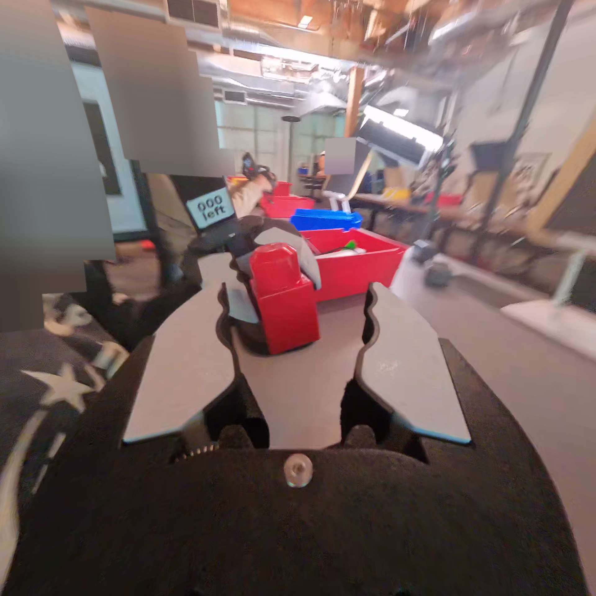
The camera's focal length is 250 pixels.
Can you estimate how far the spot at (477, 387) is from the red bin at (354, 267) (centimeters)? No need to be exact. roughly 46 cm
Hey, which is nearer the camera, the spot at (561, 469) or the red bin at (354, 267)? The spot at (561, 469) is closer.
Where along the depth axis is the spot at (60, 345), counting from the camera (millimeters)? Roughly 239 mm from the viewpoint.
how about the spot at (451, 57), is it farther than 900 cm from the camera nope
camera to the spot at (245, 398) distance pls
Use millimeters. Approximately 295 mm.
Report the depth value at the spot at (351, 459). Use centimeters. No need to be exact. 5 cm or so.
